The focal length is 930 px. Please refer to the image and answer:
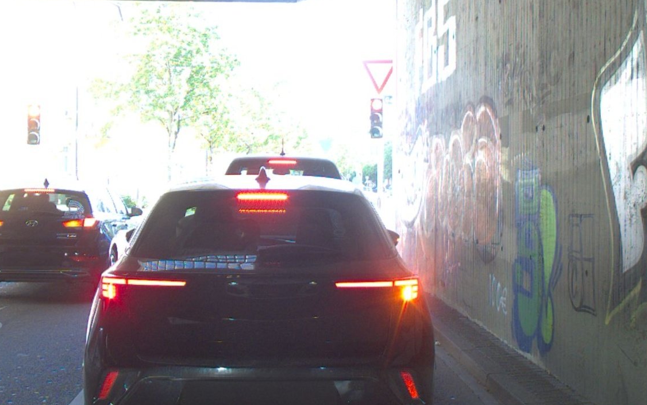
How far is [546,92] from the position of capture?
7.43 meters

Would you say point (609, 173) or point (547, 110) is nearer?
point (609, 173)

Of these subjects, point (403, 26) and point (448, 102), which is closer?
point (448, 102)

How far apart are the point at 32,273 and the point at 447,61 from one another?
5684 mm

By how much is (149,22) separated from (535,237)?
48.7m

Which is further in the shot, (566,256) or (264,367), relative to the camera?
(566,256)

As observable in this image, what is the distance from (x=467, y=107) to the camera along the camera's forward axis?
10.4 m

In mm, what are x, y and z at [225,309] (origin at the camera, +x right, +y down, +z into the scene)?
(-447, 463, 4230)

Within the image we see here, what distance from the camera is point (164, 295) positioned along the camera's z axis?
4.28m

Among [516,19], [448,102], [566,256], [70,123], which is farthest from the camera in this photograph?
[70,123]

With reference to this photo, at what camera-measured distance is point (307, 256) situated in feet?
14.5

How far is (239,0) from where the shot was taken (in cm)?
1747

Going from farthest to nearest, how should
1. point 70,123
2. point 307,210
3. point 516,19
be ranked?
point 70,123
point 516,19
point 307,210

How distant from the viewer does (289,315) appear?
4.29 metres

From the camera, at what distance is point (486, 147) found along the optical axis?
9.36 m

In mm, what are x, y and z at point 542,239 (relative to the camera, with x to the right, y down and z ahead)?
(1766, 281, 7540)

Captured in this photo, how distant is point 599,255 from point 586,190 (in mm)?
469

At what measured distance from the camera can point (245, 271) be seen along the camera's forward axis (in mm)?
4329

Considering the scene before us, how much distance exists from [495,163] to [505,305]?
4.40 feet

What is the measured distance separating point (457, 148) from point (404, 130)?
13.7ft

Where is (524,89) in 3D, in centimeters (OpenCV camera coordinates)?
(174, -93, 805)

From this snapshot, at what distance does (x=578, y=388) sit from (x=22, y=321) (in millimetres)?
6019

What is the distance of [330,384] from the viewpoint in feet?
13.9
